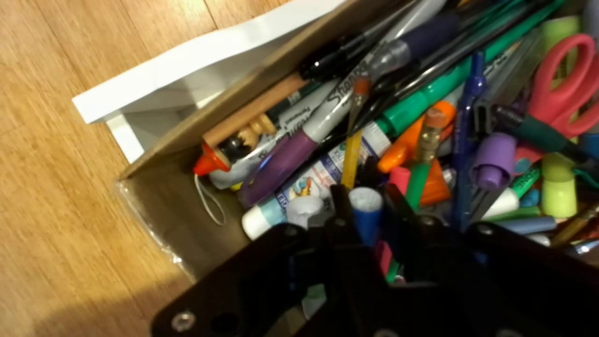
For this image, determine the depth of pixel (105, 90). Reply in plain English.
Pixel (105, 90) appears at a camera distance of 20.0 centimetres.
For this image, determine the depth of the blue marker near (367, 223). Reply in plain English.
The blue marker near (367, 223) appears at a camera distance of 15.3 centimetres.
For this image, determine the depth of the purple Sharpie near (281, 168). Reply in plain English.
The purple Sharpie near (281, 168) appears at a camera distance of 17.3 centimetres.
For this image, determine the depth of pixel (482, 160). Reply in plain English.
Pixel (482, 160) appears at a camera distance of 16.4 centimetres.
